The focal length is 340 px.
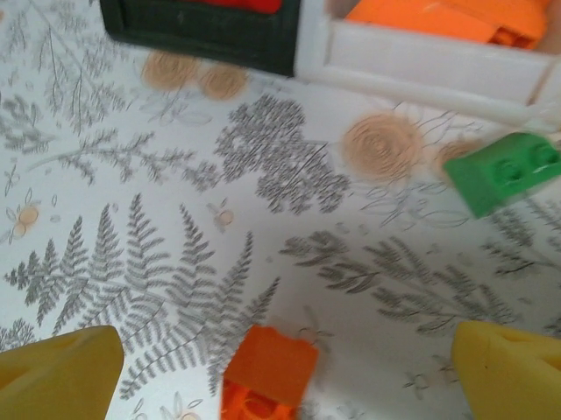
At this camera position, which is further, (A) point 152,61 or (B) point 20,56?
(B) point 20,56

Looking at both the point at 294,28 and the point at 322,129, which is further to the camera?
the point at 322,129

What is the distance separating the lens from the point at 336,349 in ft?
0.509

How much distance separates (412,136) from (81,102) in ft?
0.697

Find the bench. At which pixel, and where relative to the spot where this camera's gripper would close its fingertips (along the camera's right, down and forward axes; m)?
(174, 263), offset (-0.058, -0.007, 0.088)

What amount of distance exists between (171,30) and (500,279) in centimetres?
21.0

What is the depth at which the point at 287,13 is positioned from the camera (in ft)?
0.520

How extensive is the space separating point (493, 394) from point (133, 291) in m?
0.163

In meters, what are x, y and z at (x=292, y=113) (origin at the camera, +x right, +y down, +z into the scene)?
(0.005, -0.056, 0.198)

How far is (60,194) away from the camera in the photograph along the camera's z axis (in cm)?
20.7

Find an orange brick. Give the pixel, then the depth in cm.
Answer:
(266, 367), 13.8 cm

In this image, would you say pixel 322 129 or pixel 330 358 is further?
pixel 322 129

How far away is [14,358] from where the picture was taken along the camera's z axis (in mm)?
72

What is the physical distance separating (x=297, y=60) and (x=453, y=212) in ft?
0.349

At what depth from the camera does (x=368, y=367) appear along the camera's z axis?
15.1cm

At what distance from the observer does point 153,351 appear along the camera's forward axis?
16.8 centimetres

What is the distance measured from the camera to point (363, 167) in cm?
18.1

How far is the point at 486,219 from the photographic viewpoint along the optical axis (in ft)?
0.532

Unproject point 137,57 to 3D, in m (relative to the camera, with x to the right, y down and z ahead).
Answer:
(-0.100, -0.105, 0.233)
